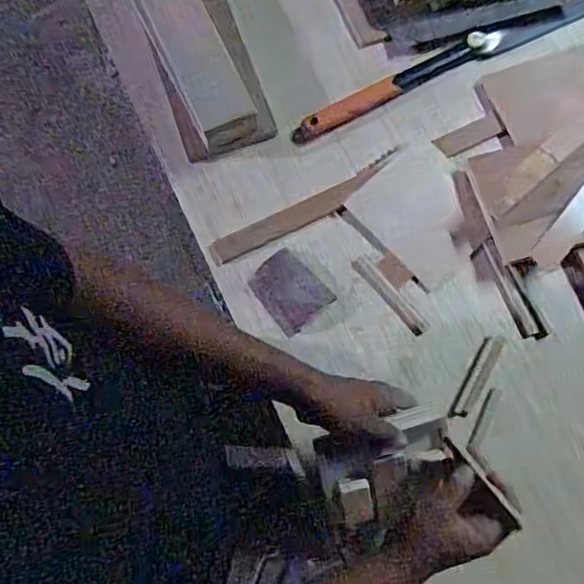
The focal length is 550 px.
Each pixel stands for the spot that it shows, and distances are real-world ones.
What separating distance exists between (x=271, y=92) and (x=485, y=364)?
21.17 inches

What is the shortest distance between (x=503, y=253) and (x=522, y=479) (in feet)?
0.962

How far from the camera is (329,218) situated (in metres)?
0.762

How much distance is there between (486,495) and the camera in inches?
20.98

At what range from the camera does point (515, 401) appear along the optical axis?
27.83 inches

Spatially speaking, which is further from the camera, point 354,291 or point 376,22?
point 376,22

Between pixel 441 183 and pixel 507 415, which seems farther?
pixel 441 183

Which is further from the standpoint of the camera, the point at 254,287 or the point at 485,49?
the point at 485,49

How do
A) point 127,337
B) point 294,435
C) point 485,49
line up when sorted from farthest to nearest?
1. point 485,49
2. point 294,435
3. point 127,337

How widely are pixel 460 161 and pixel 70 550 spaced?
0.674m

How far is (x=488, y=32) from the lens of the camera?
83.4 cm

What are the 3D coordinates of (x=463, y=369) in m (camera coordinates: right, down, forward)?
(0.226, 0.102, 0.721)

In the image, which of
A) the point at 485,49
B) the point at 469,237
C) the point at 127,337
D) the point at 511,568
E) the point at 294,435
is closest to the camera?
the point at 127,337

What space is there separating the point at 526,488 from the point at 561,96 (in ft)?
1.813

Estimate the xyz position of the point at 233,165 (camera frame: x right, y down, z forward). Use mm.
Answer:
(-85, -185, 799)

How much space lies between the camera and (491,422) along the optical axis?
2.309 feet

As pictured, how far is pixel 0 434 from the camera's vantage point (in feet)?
1.607

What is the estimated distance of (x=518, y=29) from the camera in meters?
0.841

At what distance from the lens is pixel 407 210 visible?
76.6 centimetres

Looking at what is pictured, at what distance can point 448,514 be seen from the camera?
1.753 feet

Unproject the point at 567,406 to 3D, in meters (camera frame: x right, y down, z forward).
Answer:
(0.350, 0.146, 0.695)

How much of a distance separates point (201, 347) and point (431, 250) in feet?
1.245

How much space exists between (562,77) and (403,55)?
0.779 ft
